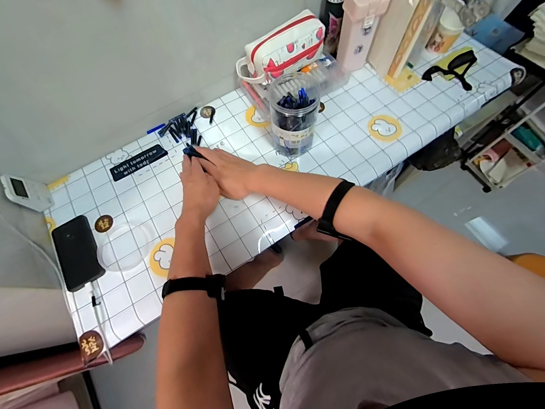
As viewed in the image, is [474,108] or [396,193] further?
[396,193]

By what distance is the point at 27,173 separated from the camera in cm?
53.9

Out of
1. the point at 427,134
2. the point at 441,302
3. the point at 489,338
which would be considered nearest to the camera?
the point at 489,338

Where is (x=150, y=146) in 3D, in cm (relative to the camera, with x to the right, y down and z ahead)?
(-31.1, -14.8, 60.5)

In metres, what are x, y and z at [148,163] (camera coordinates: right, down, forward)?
(-0.307, -0.102, 0.586)

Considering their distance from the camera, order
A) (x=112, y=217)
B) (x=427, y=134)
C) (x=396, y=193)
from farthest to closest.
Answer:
(x=396, y=193), (x=427, y=134), (x=112, y=217)

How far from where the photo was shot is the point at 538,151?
3.522 ft

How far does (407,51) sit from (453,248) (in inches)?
21.72

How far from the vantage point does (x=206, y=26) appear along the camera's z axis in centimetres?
48.8

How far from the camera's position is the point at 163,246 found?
19.83 inches

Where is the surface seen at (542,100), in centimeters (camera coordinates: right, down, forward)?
(113.0, -43.4, 99.1)

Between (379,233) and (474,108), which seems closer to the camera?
(379,233)

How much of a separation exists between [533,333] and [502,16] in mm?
1655

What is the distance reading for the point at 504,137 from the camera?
116.0cm

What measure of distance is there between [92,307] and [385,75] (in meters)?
0.881

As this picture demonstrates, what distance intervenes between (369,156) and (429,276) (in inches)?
13.83

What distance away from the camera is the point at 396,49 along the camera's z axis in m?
0.586

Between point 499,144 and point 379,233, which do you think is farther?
point 499,144

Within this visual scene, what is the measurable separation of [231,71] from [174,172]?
30.0 centimetres

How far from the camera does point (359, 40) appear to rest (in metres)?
0.585

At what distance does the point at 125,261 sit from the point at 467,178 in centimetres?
171.6

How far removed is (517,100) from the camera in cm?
103.8

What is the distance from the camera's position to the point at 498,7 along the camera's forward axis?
1121mm
